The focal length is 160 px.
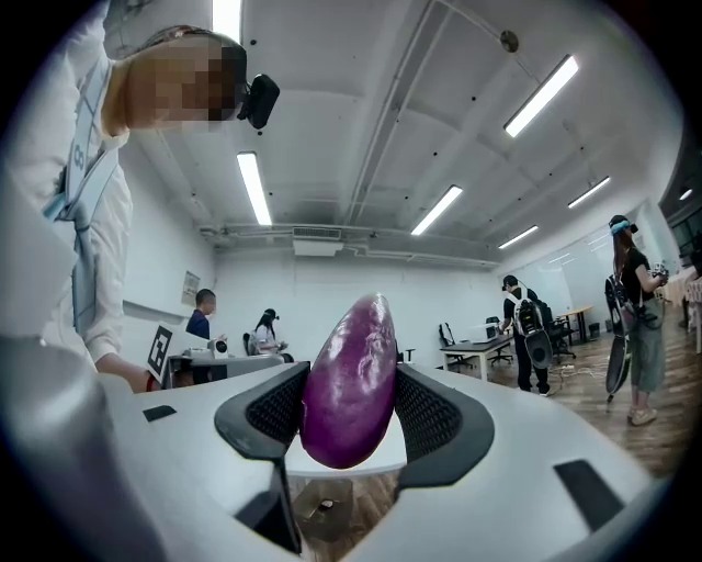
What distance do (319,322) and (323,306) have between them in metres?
0.317

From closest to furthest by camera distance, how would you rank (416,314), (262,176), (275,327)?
(262,176), (275,327), (416,314)

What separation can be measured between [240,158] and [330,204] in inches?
71.62

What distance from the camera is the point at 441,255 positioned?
3.893 m

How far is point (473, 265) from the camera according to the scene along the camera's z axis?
4562 millimetres

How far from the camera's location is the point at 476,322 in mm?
4046

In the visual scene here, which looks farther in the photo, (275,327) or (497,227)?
(497,227)

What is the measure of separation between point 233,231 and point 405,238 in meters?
3.763

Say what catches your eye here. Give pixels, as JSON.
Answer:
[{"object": "eggplant", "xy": [353, 379]}]

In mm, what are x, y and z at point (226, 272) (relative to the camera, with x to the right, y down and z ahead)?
(-2629, -184, 3006)

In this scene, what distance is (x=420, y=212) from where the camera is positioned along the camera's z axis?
3514 millimetres

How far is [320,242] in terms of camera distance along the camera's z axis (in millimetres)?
2997

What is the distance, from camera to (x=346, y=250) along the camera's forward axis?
381.1cm

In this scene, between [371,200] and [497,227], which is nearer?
[371,200]

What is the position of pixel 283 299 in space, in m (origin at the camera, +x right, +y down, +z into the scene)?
(-1.370, 0.352, 3.180)

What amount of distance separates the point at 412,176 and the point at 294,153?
78.09 inches

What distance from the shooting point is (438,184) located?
8.978 ft

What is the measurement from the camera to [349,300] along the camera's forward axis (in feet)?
11.494
